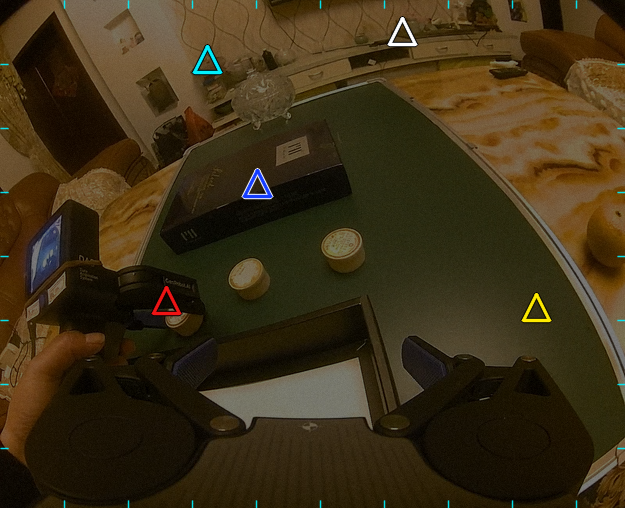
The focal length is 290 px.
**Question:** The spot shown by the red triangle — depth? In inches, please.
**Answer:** 8.8 inches.

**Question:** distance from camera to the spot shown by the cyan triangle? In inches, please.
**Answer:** 61.6 inches.

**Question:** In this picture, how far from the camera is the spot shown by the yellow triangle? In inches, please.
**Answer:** 7.7 inches.

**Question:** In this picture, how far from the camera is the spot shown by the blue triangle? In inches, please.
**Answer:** 14.3 inches.

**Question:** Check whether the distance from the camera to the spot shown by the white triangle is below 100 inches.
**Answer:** Yes.

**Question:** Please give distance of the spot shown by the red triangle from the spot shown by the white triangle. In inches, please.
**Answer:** 87.8 inches.

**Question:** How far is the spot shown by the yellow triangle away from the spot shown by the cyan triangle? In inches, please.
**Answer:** 87.7 inches.

